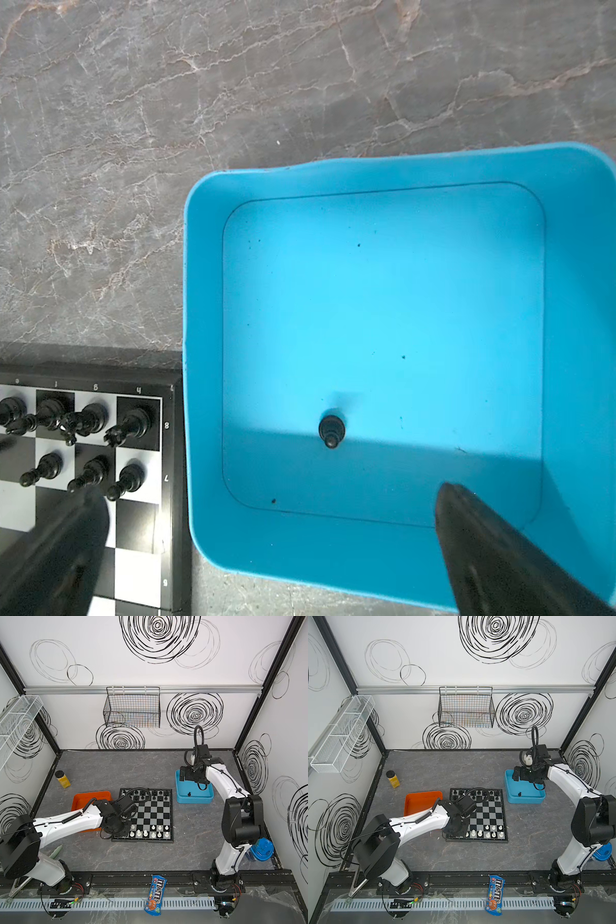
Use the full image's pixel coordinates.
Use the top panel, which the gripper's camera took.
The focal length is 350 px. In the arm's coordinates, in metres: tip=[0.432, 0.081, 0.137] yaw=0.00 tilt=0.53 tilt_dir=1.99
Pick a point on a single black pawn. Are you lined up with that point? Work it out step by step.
Single black pawn: pixel (331, 429)
Going straight down, the gripper lands at: (312, 397)
Error right in the picture ≈ 0.012 m
Error up in the picture ≈ -0.014 m
Picture right, in the arm's axes = (cos(yaw), sin(yaw)) = (cos(0.00), sin(0.00)) = (1.000, 0.000)
Picture up, in the arm's axes = (-sin(yaw), cos(yaw)) = (0.000, 1.000)
Move = error right × picture right + error up × picture up = 0.012 × (1.000, 0.000) + (-0.014) × (0.000, 1.000) = (0.012, -0.014) m
Goal = tip + move = (0.432, 0.081) + (0.012, -0.014) = (0.444, 0.067) m
Length of the move = √(0.012² + (-0.014)²) = 0.018 m
Lined up (within 0.02 m)? 0.018 < 0.02, so yes
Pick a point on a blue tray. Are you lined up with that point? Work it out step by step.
Blue tray: pixel (577, 320)
Going straight down, the gripper lands at: (312, 397)
Error right in the picture ≈ 0.125 m
Error up in the picture ≈ 0.046 m
Picture right, in the arm's axes = (cos(yaw), sin(yaw)) = (cos(0.00), sin(0.00)) = (1.000, 0.000)
Picture up, in the arm's axes = (-sin(yaw), cos(yaw)) = (0.000, 1.000)
Move = error right × picture right + error up × picture up = 0.125 × (1.000, 0.000) + 0.046 × (0.000, 1.000) = (0.125, 0.046) m
Goal = tip + move = (0.432, 0.081) + (0.125, 0.046) = (0.557, 0.127) m
Length of the move = √(0.125² + 0.046²) = 0.133 m
Lined up (within 0.02 m)? 0.133 ≥ 0.02, so no
